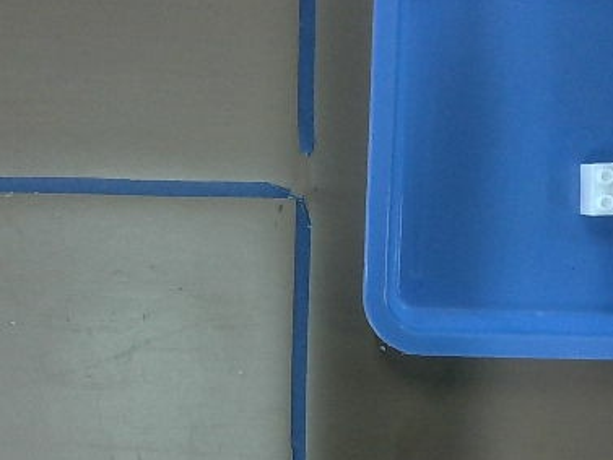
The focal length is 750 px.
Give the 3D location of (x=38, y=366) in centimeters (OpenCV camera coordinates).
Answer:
(-17.4, 8.9, 48.8)

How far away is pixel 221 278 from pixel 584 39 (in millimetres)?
272

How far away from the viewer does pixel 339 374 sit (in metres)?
0.490

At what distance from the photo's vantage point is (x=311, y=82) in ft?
1.560

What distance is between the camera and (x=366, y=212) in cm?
45.0

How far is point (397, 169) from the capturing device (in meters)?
0.475

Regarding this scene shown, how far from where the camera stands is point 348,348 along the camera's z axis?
0.489m

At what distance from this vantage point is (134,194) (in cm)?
48.0

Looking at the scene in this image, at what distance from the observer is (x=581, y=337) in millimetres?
459

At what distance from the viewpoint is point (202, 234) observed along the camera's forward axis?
0.483 m

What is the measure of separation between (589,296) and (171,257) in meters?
0.271

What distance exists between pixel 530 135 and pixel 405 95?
83 mm

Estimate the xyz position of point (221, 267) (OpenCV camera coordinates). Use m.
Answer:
(-0.054, 0.024, 0.484)

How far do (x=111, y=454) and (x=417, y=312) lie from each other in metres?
0.222

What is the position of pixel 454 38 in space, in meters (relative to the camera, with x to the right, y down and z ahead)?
(0.091, -0.118, 0.472)

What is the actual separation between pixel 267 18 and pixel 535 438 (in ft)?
1.057

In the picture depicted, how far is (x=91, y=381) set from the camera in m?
0.489

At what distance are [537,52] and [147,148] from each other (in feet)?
0.822
